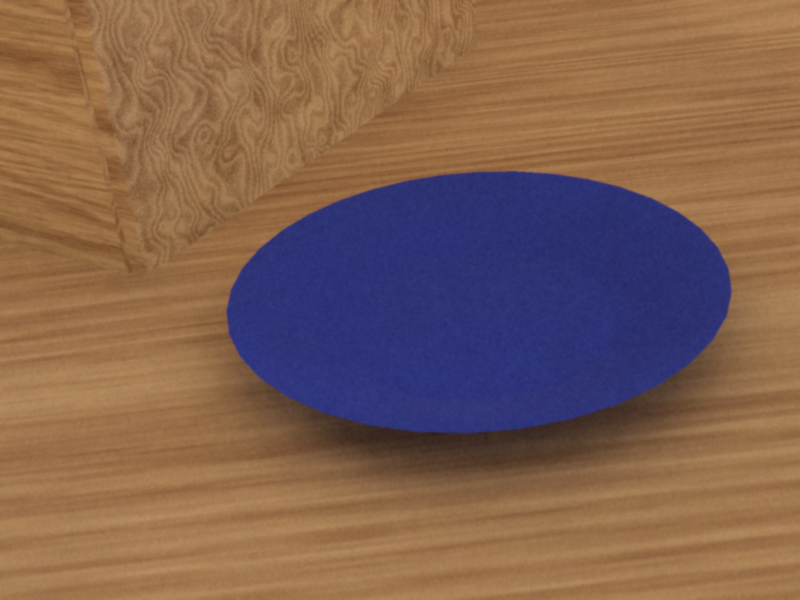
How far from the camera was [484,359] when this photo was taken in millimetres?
454

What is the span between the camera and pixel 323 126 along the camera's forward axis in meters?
0.640

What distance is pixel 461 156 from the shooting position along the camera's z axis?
2.048 ft

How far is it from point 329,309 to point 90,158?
0.421ft

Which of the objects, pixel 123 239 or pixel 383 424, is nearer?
pixel 383 424

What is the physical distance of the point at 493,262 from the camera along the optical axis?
20.37 inches

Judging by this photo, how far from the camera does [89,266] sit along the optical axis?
1.828 ft

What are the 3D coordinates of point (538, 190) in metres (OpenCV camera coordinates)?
(0.063, -0.050, 0.541)

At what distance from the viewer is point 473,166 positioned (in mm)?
612

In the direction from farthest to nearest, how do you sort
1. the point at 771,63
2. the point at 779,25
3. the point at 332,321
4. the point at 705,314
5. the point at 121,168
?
the point at 779,25 > the point at 771,63 > the point at 121,168 > the point at 332,321 > the point at 705,314

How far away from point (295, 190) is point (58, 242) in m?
0.121

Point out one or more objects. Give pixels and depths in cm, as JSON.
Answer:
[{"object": "plate", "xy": [479, 301], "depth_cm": 49.1}]

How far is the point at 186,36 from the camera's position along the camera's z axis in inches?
21.05

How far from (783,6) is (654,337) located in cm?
42.4

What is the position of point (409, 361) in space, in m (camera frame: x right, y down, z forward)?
(0.004, 0.024, 0.458)

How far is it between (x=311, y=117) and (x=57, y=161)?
0.148 metres

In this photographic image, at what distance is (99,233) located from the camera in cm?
54.3

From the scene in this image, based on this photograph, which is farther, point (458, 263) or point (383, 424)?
point (458, 263)
